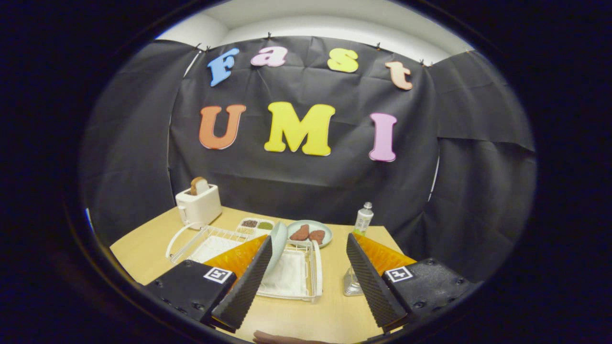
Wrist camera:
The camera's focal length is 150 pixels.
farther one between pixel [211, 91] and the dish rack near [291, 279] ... pixel [211, 91]
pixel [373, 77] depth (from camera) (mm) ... 662
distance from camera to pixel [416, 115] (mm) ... 703
